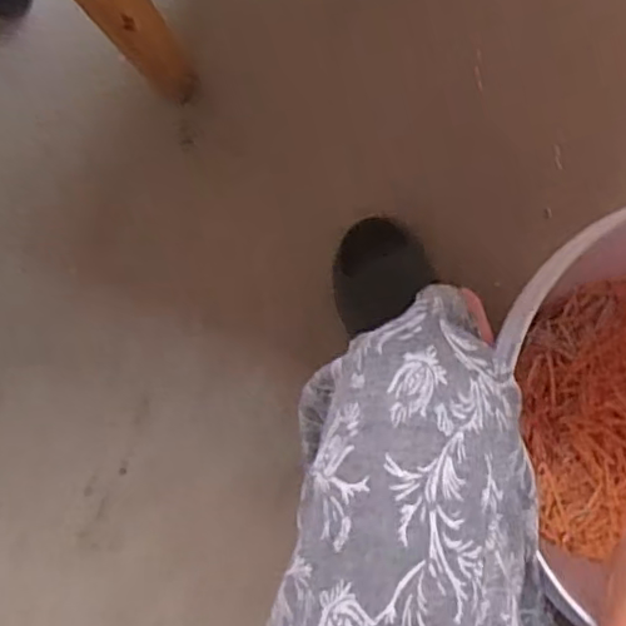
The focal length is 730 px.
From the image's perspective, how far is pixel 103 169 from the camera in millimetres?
821

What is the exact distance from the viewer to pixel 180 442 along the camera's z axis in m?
0.791

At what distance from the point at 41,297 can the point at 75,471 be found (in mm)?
184

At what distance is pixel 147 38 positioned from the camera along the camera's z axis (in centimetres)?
69.5

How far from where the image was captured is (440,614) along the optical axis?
13.25 inches

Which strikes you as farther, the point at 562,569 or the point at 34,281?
the point at 34,281

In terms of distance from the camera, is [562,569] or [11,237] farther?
[11,237]

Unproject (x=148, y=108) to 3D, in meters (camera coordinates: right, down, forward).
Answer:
(-0.169, -0.218, 0.827)

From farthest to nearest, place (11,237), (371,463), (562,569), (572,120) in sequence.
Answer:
1. (11,237)
2. (572,120)
3. (562,569)
4. (371,463)

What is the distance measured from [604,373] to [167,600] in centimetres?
49.4

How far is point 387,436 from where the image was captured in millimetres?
340

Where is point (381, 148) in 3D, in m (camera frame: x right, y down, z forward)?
(0.077, -0.181, 0.806)

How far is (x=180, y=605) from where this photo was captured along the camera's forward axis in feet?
2.538

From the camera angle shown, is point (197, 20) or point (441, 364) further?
point (197, 20)

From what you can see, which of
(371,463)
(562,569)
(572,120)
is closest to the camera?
(371,463)

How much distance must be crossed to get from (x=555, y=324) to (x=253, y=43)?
1.465 ft

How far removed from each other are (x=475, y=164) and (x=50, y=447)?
0.535 metres

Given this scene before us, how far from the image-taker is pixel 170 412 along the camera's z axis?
79.3cm

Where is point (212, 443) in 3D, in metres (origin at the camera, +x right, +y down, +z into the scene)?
(-0.100, 0.136, 0.785)

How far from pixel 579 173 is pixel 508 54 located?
0.147m

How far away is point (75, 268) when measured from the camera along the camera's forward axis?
823 mm

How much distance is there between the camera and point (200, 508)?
0.786 meters

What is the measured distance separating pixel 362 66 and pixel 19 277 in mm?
425
